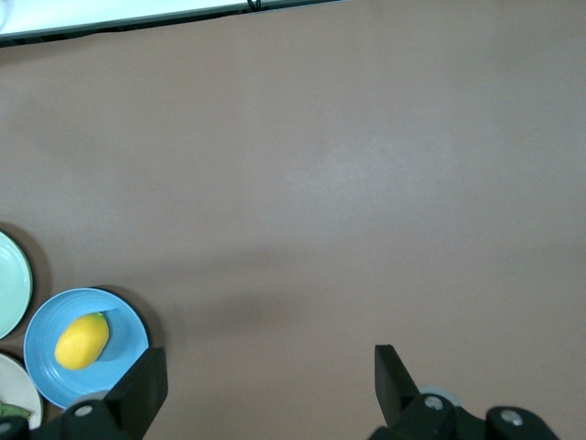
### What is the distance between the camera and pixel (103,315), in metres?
Approx. 0.558m.

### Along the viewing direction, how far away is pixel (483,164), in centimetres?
Approx. 54.8cm.

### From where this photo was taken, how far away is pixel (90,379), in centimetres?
Approx. 56.7cm.

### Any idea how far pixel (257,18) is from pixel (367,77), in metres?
Approx. 0.195m.

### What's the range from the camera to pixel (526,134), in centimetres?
Approx. 54.5cm.

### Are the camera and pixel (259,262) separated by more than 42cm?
Yes.

